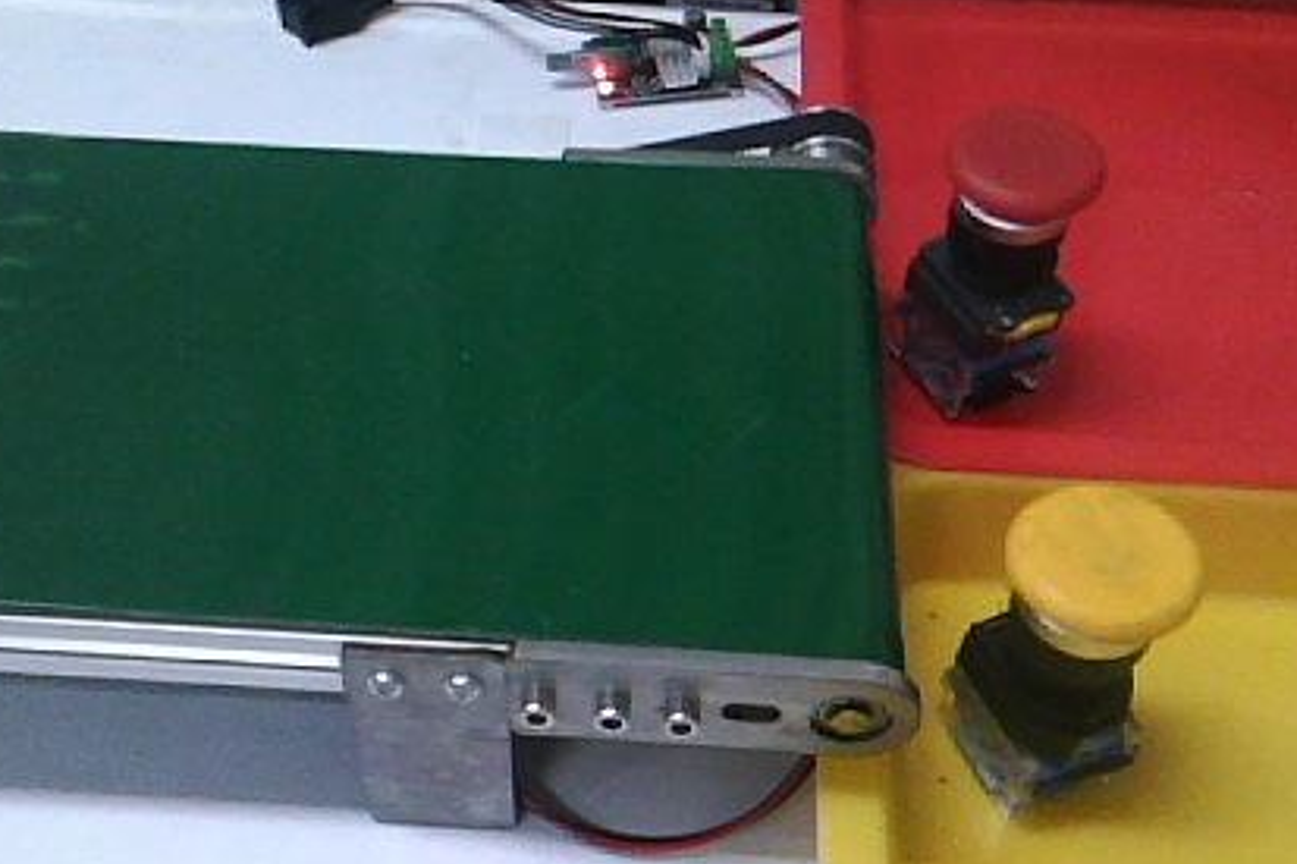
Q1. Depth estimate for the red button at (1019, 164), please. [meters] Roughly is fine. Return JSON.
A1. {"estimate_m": 0.38}

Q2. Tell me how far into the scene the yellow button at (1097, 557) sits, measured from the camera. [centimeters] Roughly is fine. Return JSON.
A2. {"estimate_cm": 31}

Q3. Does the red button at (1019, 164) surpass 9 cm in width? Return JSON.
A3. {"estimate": false}

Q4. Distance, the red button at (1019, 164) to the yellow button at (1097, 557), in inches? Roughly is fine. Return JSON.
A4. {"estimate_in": 5}

